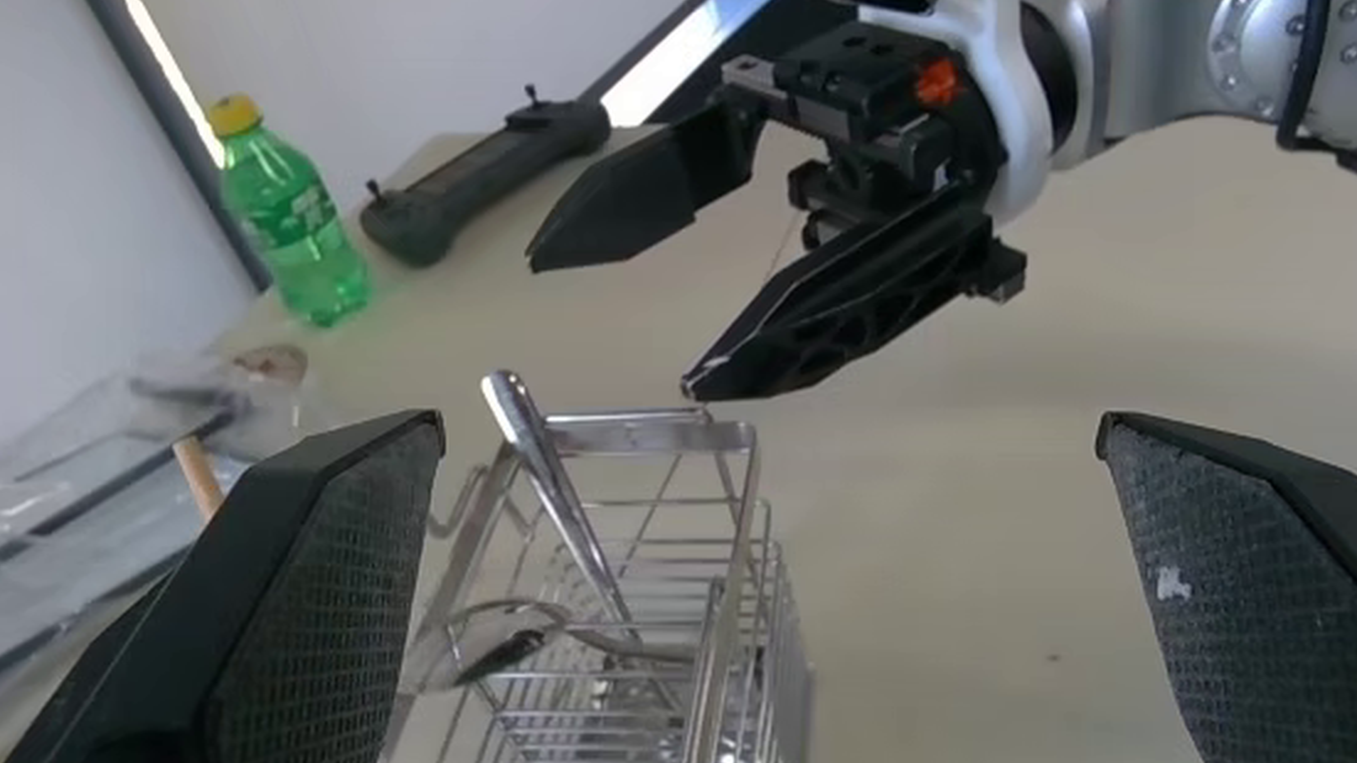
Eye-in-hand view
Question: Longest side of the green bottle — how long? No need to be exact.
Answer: approximately 156 millimeters

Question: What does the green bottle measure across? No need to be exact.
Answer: approximately 58 millimeters

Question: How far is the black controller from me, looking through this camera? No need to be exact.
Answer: approximately 703 millimeters

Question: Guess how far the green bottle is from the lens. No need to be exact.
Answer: approximately 622 millimeters

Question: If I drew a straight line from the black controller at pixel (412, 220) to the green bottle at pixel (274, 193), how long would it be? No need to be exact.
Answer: approximately 104 millimeters

